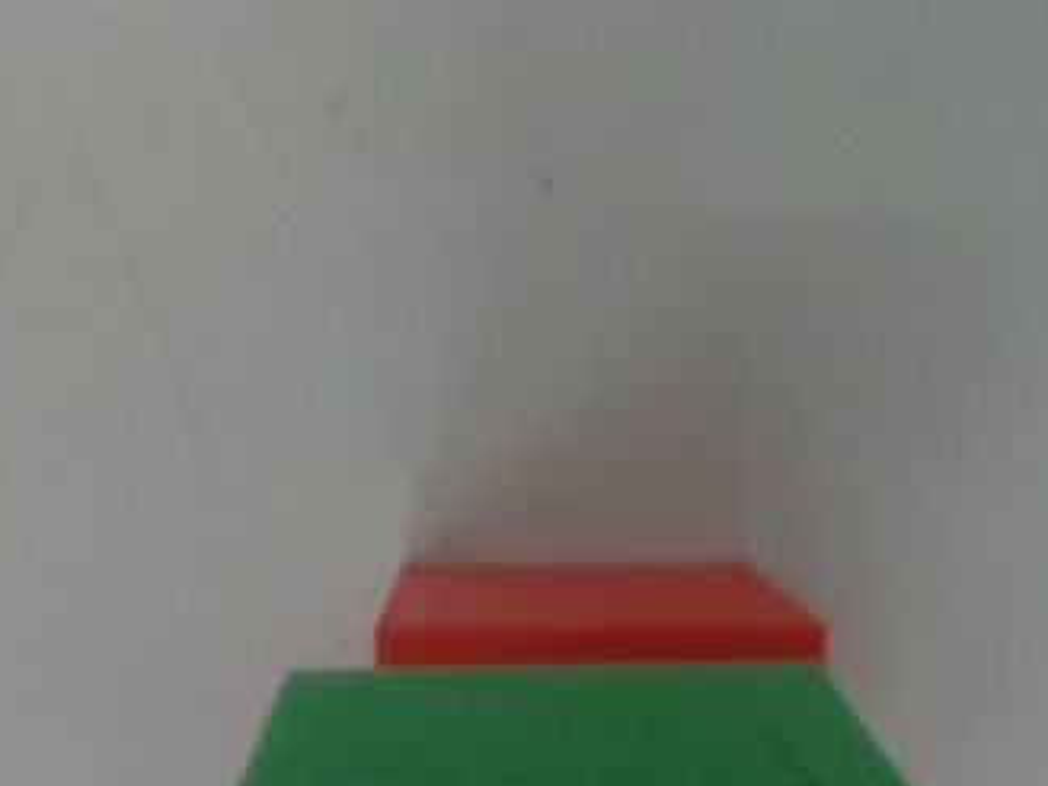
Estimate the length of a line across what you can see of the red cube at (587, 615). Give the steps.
True span ≈ 5.6 cm
Endpoints: (381, 615), (813, 615)
Apparent span = 813 - 381 = 432 px
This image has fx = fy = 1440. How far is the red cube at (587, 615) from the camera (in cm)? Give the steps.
Distance from the camera = focal length · true span / apparent span = 1440 · 5.6 / 432 = 18.7 cm
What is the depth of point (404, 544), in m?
0.20
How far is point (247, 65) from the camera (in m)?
0.19
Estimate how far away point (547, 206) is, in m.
0.20
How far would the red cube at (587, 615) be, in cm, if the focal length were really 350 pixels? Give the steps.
Distance from the camera = focal length · true span / apparent span = 350 · 5.6 / 432 = 4.5 cm
